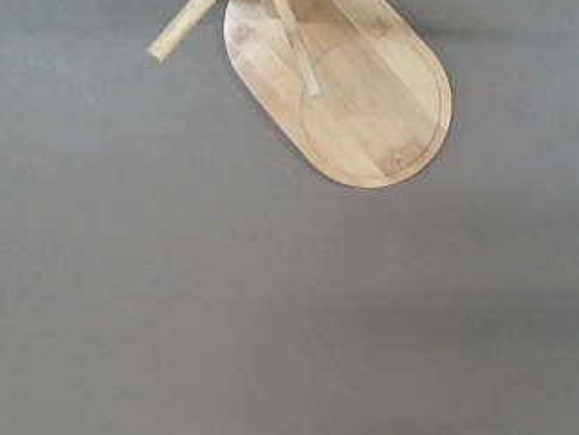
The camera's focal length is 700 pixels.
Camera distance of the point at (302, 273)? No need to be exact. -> 63 cm
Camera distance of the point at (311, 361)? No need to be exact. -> 64 cm
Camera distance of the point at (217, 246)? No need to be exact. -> 62 cm
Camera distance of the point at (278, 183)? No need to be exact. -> 62 cm
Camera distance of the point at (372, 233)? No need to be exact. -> 62 cm
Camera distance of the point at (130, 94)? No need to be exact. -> 61 cm
